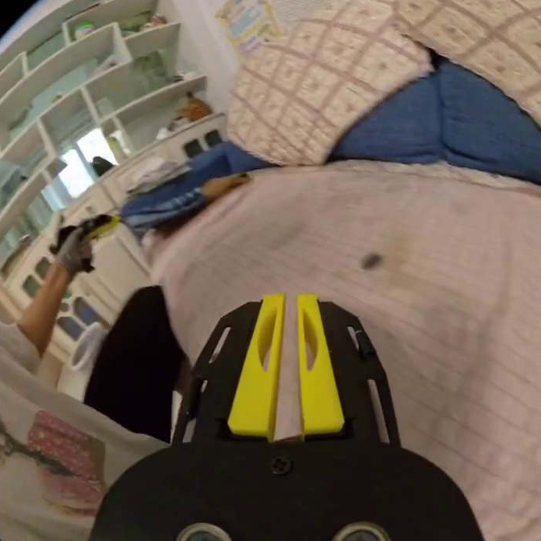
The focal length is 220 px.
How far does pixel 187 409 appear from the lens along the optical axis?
0.06 metres

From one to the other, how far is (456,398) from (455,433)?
26mm

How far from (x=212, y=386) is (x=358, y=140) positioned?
595mm

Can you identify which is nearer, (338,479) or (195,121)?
(338,479)

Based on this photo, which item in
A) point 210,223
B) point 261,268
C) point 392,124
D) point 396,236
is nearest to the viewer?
point 396,236

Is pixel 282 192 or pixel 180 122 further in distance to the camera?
pixel 180 122

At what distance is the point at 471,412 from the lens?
8.3 centimetres

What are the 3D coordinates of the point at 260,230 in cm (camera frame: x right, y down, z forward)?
(-2.0, -7.6, 40.8)

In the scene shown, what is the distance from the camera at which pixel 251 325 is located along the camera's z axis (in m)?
0.09

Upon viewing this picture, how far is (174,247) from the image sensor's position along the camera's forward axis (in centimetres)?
57.1

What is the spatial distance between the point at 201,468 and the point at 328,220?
0.34 m

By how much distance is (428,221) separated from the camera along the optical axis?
0.24 meters

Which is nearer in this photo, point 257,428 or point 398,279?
point 257,428

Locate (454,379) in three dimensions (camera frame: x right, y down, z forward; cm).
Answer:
(13.2, 7.5, 10.6)

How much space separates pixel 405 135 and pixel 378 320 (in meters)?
0.46

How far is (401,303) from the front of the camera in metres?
0.18

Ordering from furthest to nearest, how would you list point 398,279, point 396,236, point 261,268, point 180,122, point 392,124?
point 180,122 → point 392,124 → point 261,268 → point 396,236 → point 398,279

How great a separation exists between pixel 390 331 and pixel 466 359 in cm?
6.9

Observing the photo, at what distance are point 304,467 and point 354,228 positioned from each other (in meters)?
0.30

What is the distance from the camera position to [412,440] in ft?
0.30

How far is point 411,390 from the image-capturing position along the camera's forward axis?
119 mm

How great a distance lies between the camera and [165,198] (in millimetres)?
935

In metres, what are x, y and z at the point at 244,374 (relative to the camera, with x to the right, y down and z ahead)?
(-0.010, 0.037, 0.072)
